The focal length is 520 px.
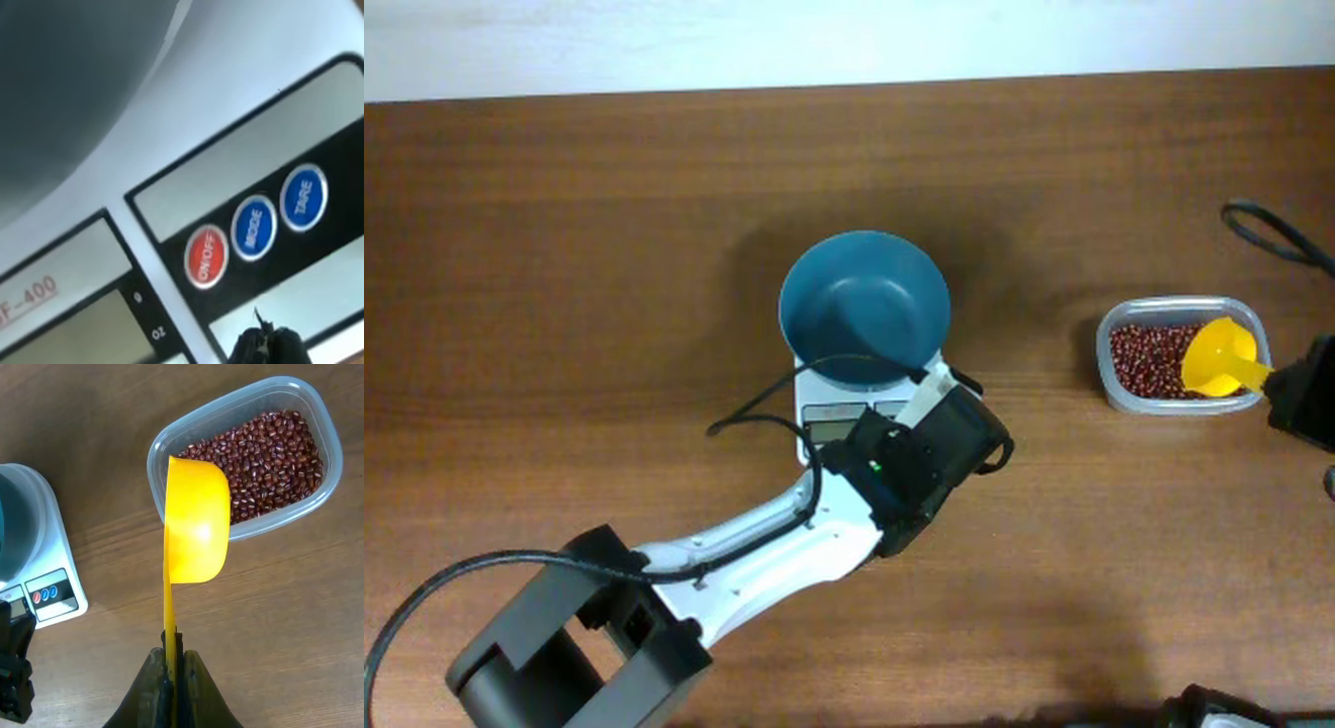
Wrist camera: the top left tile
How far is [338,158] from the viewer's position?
118 mm

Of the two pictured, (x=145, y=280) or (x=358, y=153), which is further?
(x=145, y=280)

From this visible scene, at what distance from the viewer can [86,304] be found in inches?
5.62

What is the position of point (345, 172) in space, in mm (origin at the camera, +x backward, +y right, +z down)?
(-117, 39, -2)

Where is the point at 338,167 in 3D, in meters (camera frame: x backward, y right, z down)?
(-0.118, 0.037, -0.003)

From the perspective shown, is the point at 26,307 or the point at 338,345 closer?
the point at 338,345

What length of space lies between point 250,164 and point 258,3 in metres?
0.04

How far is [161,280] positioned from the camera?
0.442 feet

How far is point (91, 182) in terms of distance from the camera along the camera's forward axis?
0.14 meters

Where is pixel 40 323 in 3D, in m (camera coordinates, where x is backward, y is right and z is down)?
(-0.148, -0.037, 0.038)

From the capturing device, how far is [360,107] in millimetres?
115

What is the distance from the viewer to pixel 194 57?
130 mm

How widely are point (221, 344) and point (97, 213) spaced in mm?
46

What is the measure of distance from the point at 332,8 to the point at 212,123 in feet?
0.13

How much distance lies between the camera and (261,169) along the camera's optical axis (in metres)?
0.12

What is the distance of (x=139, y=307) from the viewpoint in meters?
0.14

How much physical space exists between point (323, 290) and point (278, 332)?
3.5 cm

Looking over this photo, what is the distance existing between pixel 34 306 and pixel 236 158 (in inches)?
2.70

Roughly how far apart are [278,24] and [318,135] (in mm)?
29

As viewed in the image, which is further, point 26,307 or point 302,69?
point 26,307

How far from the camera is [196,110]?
13.0 centimetres
